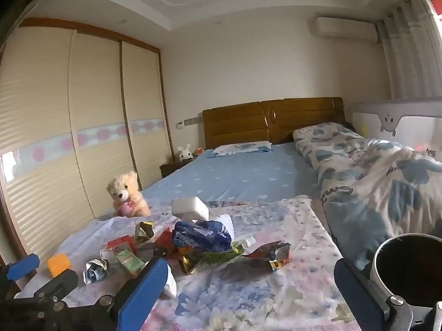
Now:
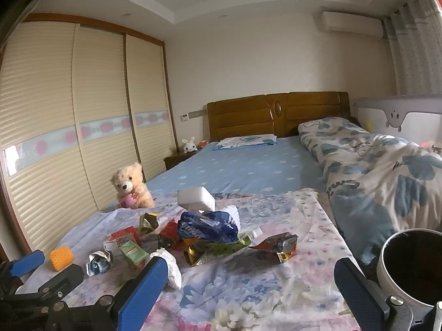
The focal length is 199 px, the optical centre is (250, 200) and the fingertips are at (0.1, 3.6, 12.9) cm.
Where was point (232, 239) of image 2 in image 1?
[225, 248]
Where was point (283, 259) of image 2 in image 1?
[276, 267]
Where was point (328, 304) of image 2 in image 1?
[320, 311]
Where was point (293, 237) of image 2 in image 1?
[286, 246]
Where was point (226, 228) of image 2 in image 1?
[219, 237]
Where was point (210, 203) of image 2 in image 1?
[204, 213]
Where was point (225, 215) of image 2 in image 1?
[218, 224]
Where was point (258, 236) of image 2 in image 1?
[251, 244]
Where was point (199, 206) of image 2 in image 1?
[193, 215]
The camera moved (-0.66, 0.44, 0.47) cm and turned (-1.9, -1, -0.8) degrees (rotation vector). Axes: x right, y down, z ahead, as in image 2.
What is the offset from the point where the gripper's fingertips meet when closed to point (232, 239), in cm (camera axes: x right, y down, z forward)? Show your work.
In image 1: (225, 248)
Lens distortion: small
Corrected for the turn = (225, 248) rotated by (1.9, 1, 0.8) degrees = (228, 241)
Shift in x = 228 - 232 = -4 px, too small to triangulate
Depth ~ 31.0 cm
Right of the camera = (x - centre x) * depth / focal length = (232 - 250) * 31.0 / 199 = -2.8 cm
Down from the camera = (y - centre y) * depth / focal length = (239 - 200) * 31.0 / 199 = 6.1 cm
From the fingertips = (right, down, depth) - fingertips = (-2.8, 6.1, 31.0) - (0.1, 3.6, 12.9) = (-2.9, 2.5, 18.1) cm
Between the fingers? no
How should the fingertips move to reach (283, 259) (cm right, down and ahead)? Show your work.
In image 1: (276, 267)
Lens distortion: small
Corrected for the turn = (276, 267) rotated by (1.9, 1, 0.8) degrees = (278, 260)
Shift in x = 278 - 283 = -5 px, too small to triangulate
Depth ~ 29.5 cm
Right of the camera ~ 5.1 cm
Down from the camera ~ 9.1 cm
From the fingertips = (right, down, depth) - fingertips = (5.1, 9.1, 29.5) - (0.1, 3.6, 12.9) = (5.0, 5.5, 16.6) cm
Between the fingers? no
